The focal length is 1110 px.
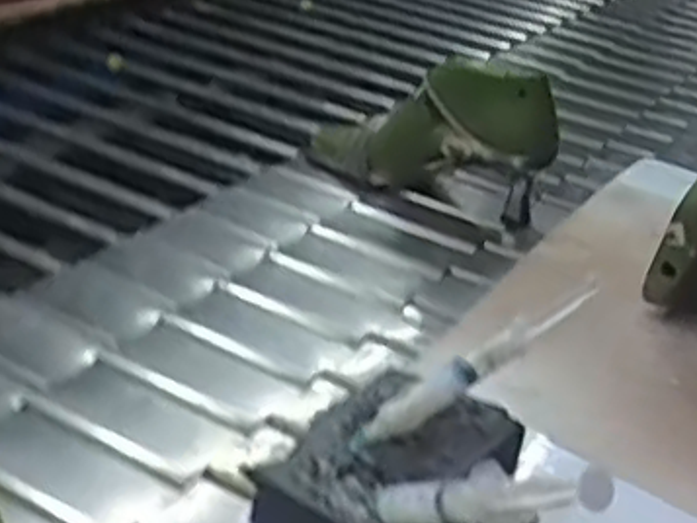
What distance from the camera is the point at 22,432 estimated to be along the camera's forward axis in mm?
666

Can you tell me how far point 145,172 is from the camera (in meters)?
1.003

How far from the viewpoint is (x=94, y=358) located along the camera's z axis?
29.08 inches

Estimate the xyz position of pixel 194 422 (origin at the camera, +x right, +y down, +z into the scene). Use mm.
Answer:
(-96, 100, 695)

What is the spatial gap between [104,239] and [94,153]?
16.6cm

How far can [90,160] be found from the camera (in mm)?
1018

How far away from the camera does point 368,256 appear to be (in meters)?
0.935

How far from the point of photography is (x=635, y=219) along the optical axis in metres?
0.901

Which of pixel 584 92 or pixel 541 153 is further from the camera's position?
pixel 584 92

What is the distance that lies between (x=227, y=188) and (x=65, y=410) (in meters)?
0.363

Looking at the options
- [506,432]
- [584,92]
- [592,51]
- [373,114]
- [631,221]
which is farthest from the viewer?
[592,51]

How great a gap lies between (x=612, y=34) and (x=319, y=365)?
3.579 ft

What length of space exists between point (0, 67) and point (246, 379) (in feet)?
2.113

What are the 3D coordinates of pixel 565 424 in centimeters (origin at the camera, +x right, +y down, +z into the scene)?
(12.5, 9.4, 63.8)

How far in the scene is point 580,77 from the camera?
1.477m

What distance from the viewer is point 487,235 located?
959 millimetres

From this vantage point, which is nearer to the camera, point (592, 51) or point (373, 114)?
point (373, 114)

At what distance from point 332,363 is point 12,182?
37.3 centimetres

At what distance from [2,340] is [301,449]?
300 millimetres

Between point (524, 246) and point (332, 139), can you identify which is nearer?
point (524, 246)

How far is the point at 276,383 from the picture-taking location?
2.420ft

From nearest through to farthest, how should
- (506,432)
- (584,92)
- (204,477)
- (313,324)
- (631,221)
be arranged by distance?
1. (506,432)
2. (204,477)
3. (313,324)
4. (631,221)
5. (584,92)

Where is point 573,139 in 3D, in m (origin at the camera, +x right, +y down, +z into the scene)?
(0.246, -0.134, 1.217)
